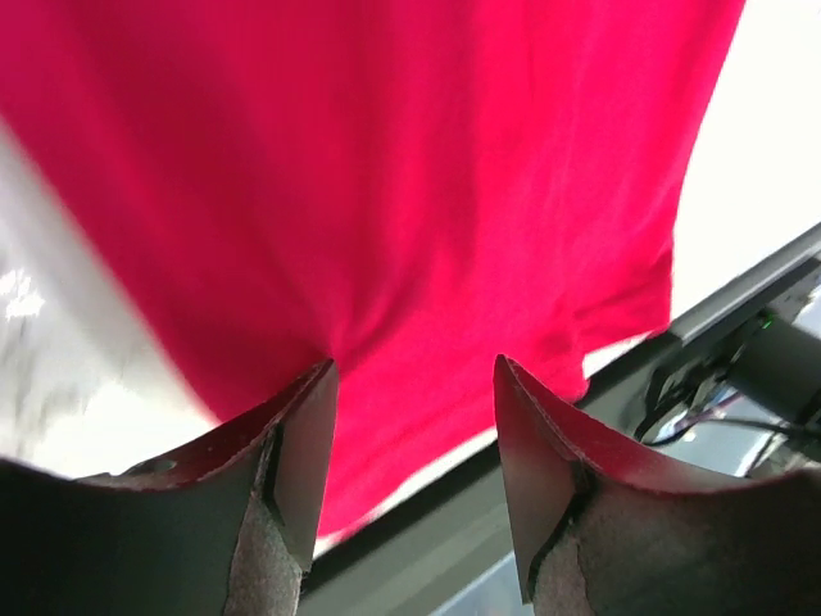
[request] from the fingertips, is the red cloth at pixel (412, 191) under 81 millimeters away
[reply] Yes
